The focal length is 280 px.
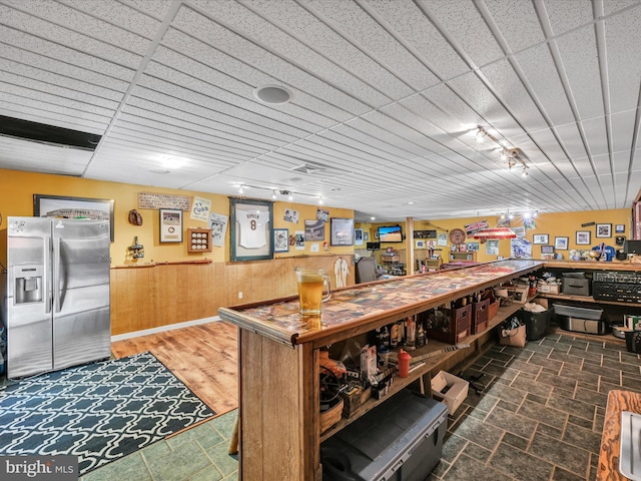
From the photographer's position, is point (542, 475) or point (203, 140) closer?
point (542, 475)

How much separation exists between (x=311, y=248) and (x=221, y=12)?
6453 mm

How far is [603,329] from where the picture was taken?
417cm

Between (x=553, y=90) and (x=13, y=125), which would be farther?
(x=13, y=125)

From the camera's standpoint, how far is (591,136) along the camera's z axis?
2605 mm

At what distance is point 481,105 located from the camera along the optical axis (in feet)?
6.62

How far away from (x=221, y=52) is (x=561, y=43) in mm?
1661

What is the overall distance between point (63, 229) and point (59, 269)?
1.57 ft

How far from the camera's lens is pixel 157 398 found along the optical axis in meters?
2.84

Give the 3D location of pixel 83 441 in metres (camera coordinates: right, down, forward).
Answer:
(-1.87, 1.58, 2.23)

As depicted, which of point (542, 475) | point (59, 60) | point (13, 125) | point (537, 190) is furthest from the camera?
point (537, 190)

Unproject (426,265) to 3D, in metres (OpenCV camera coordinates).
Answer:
(4.69, 1.09, 12.55)

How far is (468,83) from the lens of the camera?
5.69ft

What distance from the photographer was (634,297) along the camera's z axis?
153 inches

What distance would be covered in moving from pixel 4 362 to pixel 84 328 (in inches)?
31.7

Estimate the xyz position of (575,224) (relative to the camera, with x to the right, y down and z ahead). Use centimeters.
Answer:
(853, -52, 946)

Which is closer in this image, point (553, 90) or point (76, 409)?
point (553, 90)

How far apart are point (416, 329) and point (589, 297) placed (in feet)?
13.0

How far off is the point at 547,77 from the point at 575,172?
10.7ft

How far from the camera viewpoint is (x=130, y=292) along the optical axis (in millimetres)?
4652

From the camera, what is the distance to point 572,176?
13.9 feet

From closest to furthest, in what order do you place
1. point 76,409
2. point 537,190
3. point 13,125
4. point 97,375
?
point 13,125 → point 76,409 → point 97,375 → point 537,190

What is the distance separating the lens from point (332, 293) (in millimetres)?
2205
